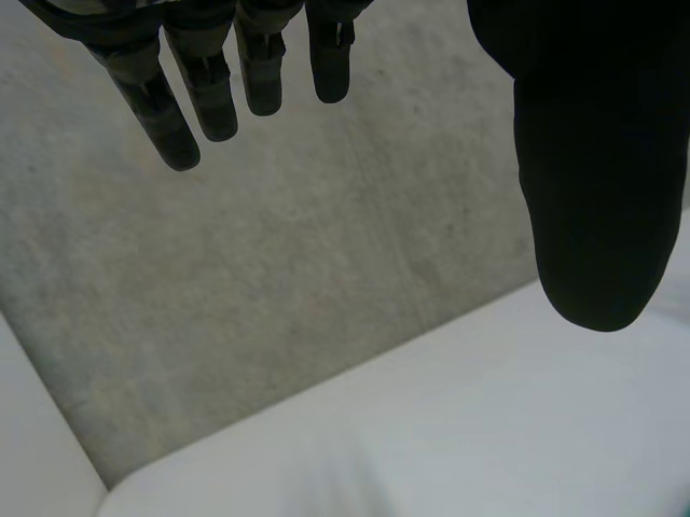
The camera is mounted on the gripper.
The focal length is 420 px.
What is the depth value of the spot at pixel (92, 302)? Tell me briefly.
Looks like 62.0 cm.
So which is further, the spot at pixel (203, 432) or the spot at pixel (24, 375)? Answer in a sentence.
The spot at pixel (203, 432) is the farther one.
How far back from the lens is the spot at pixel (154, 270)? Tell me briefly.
Roughly 63.1 cm from the viewpoint.
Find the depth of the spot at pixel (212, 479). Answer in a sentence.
That's 55.2 cm.
